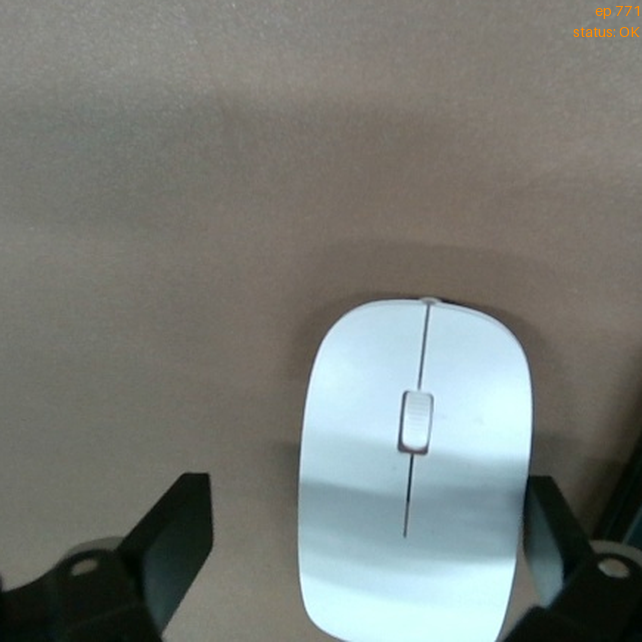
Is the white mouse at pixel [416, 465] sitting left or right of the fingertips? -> right
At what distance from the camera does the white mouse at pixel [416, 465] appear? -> 13.4cm
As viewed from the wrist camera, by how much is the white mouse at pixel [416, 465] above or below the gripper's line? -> up by 2.5cm
